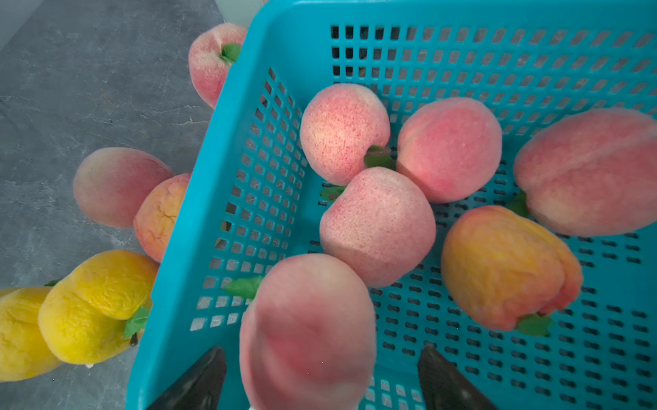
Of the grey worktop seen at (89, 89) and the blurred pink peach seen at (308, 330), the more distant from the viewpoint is the grey worktop.
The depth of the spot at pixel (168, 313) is 4.5 in.
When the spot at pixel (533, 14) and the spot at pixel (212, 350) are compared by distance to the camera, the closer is the spot at pixel (212, 350).
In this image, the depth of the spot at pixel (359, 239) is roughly 5.5 in.
